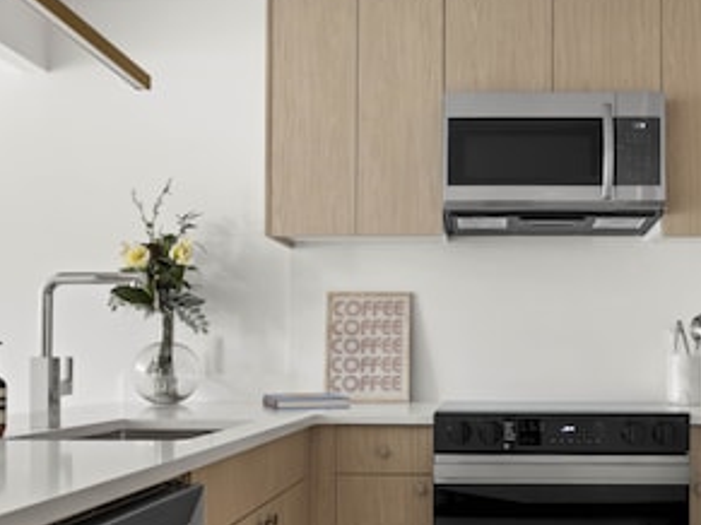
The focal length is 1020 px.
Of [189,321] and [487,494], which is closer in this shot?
[487,494]

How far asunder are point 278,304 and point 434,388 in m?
0.64

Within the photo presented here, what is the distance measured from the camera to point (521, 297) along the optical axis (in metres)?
3.59

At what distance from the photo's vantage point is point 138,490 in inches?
60.9

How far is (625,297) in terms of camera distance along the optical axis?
3.53 meters

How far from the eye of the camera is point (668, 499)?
2.84 metres

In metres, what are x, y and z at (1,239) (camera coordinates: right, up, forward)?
(-1.23, 0.07, 3.84)

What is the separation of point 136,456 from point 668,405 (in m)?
2.05

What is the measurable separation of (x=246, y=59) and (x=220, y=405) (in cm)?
125

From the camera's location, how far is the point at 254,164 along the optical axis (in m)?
3.77

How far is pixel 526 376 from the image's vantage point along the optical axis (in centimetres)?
356

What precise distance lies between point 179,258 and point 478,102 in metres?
1.11

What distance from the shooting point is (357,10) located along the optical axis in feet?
11.2

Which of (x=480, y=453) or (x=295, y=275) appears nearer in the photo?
(x=480, y=453)

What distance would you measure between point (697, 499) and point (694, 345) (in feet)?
2.30

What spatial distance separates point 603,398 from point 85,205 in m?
1.97

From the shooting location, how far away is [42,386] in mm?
2452

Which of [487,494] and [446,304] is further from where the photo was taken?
[446,304]

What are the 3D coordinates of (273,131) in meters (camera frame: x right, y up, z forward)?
(-0.24, 0.42, 3.41)

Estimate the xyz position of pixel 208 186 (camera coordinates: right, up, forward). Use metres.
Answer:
(-0.50, 0.26, 3.78)

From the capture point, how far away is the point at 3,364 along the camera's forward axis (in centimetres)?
380
